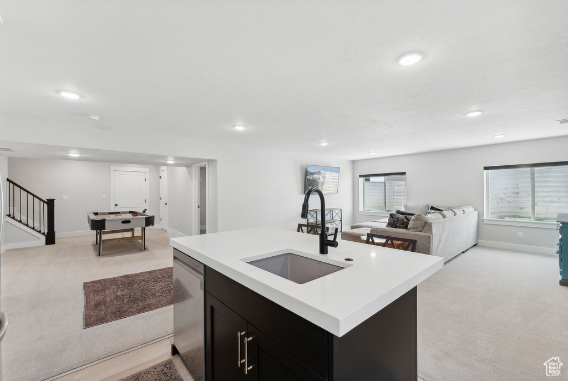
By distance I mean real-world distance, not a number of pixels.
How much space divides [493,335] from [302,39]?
9.66ft

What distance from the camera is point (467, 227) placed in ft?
16.9

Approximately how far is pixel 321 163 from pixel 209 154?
3.34 meters

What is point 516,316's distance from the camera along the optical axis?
2.61 meters

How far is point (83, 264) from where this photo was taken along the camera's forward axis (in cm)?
441

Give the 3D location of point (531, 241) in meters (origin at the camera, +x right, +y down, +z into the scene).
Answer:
(4.87, 1.01, 5.08)

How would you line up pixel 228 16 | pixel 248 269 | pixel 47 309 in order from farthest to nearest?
1. pixel 47 309
2. pixel 228 16
3. pixel 248 269

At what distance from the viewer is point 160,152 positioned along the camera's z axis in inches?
173

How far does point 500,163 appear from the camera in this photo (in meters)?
5.40

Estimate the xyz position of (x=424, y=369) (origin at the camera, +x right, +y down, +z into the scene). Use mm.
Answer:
(1039, 1324, 1903)

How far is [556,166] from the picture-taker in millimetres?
4836

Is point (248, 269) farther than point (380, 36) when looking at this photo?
No

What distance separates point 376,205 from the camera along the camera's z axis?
7777 millimetres

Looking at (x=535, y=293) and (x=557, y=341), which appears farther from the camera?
(x=535, y=293)

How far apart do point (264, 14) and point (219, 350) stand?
6.55 ft

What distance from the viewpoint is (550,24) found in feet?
5.20

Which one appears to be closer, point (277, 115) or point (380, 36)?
point (380, 36)

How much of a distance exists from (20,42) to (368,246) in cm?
274

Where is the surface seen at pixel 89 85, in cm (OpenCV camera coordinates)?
(-183, -99, 243)

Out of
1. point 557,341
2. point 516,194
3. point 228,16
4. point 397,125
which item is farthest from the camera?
point 516,194

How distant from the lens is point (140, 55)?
194 cm

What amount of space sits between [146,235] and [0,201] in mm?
6959

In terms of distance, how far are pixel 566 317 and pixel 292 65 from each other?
11.9 feet
